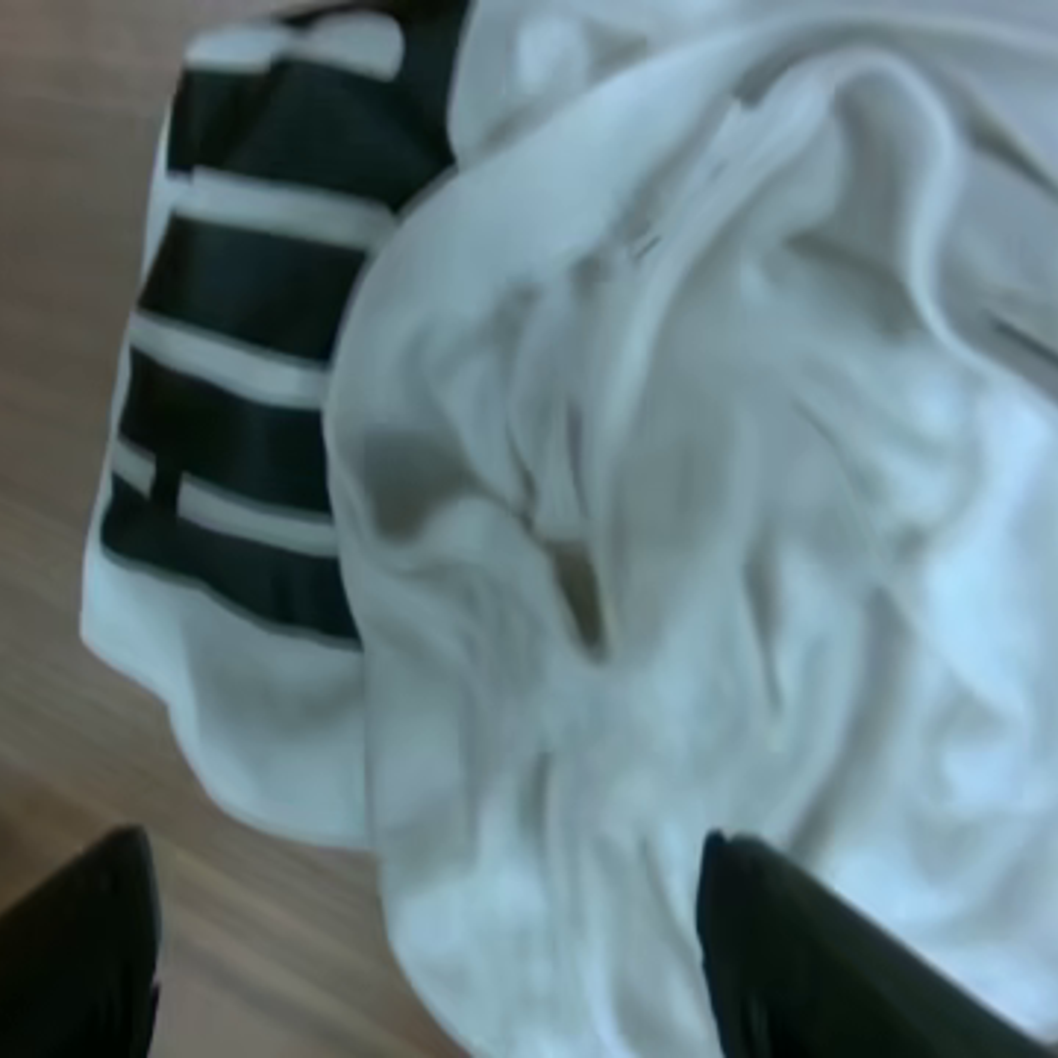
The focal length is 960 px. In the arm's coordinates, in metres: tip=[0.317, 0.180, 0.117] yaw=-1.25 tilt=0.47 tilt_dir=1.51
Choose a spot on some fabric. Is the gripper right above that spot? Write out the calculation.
Fabric: pixel (859, 386)
Going straight down, the gripper lands at: (635, 638)
Error right in the picture ~ 0.029 m
Error up in the picture ~ 0.042 m
Picture right, in the arm's axes = (cos(yaw), sin(yaw)) = (cos(-1.25), sin(-1.25)) = (0.315, -0.949)
Picture up, in the arm's axes = (-sin(yaw), cos(yaw)) = (0.949, 0.315)
Move = error right * picture right + error up * picture up = 0.029 * (0.315, -0.949) + 0.042 * (0.949, 0.315) = (0.049, -0.014) m
Goal = tip + move = (0.317, 0.180) + (0.049, -0.014) = (0.366, 0.166) m
Length of the move = sqrt(0.049**2 + (-0.014)**2) = 0.051 m
Lined up (within 0.02 m)? 0.051 >= 0.02, so no
